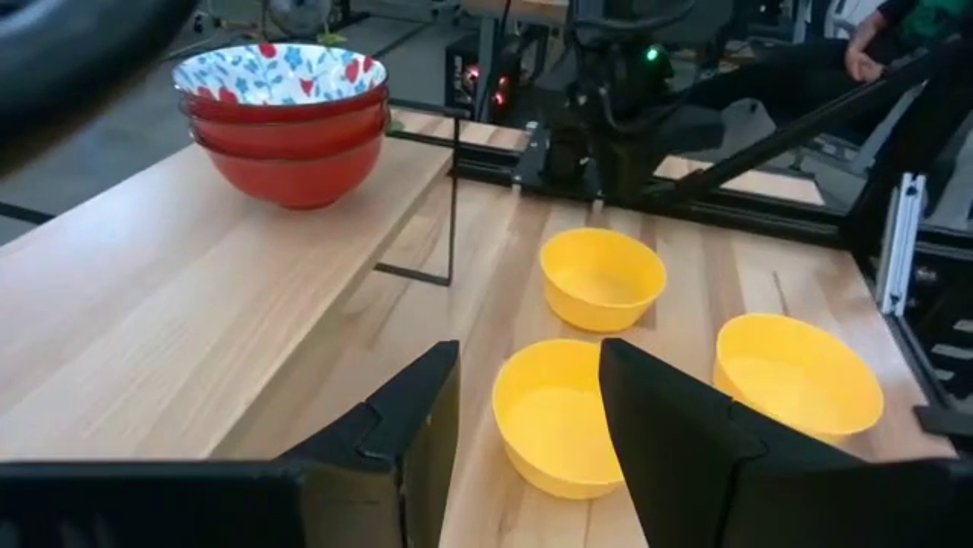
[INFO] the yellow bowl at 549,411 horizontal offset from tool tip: 35 millimetres right
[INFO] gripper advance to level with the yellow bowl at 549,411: 228 millimetres
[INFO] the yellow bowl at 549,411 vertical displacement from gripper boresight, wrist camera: 172 millimetres down
